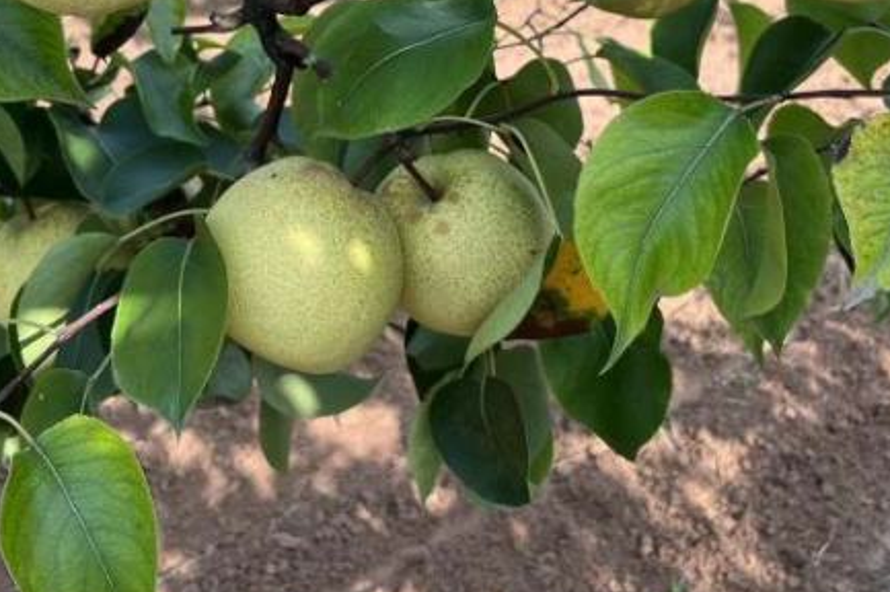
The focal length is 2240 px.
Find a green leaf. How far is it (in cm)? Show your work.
Location: (658, 200)
Endpoints: (611, 356), (701, 95)
Span in the image = √((701 - 611)² + (356 - 95)²) = 276 px
Real span ≈ 8.5 cm
Distance = focal length · real span / span in the image = 2240 · 8.5 / 276 = 69.0 cm
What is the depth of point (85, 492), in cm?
72.7
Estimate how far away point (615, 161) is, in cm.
69.1
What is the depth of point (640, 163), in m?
0.695
